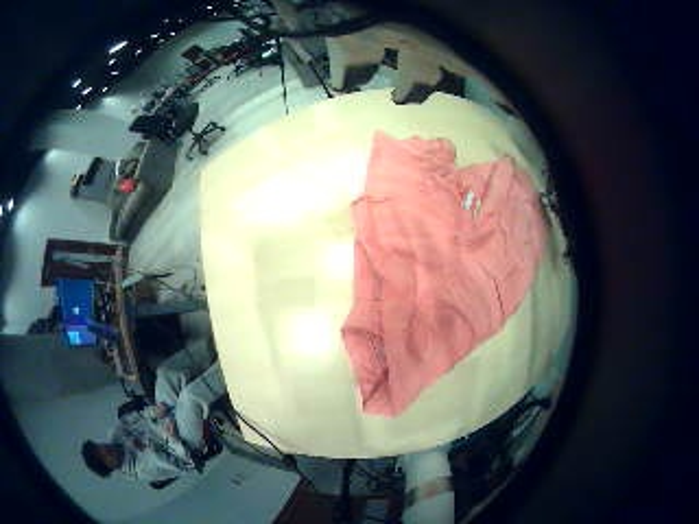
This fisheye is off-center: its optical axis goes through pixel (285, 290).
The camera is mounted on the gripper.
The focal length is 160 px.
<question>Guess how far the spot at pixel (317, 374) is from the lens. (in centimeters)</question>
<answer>It's roughly 24.6cm from the lens.</answer>
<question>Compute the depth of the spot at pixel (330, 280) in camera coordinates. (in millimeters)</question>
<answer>About 238mm from the camera.</answer>
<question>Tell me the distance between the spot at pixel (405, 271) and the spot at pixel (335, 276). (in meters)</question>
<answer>Looks like 0.101m.</answer>
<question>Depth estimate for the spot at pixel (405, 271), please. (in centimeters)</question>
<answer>Roughly 15.1cm from the viewpoint.</answer>
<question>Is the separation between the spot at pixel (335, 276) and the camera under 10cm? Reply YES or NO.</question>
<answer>NO</answer>
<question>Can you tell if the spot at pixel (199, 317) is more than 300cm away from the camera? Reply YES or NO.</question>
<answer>NO</answer>
